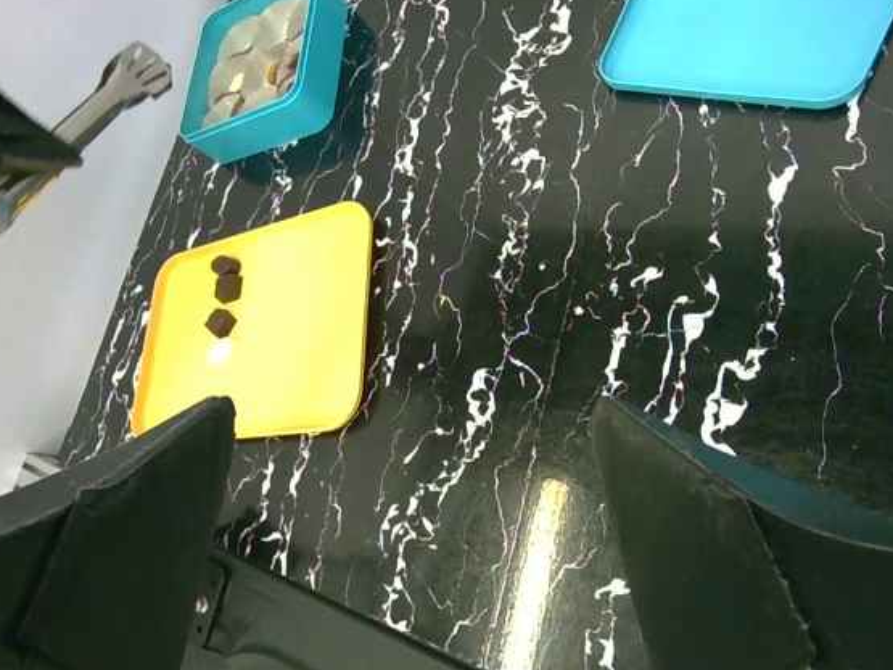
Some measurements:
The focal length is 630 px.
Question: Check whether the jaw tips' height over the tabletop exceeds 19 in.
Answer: Nope.

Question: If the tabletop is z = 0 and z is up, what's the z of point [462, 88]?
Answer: 0.0 in.

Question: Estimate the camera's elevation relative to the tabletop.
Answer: 16.9 in.

